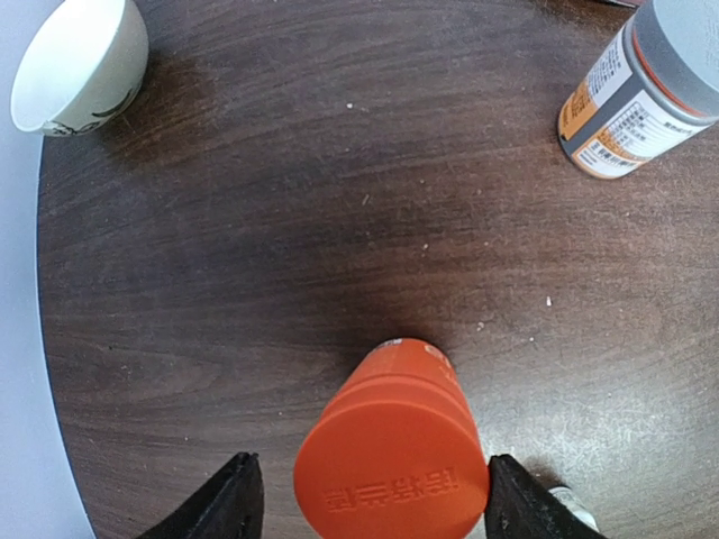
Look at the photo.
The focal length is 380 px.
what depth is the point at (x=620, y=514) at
Its depth is about 17 centimetres.
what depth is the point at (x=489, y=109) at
Its depth is about 19 centimetres.
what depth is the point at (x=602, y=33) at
Its depth is about 18 centimetres.
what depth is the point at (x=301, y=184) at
Its depth is about 20 centimetres.
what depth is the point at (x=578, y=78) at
Its depth is about 18 centimetres.
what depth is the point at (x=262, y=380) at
Its depth is about 20 centimetres.
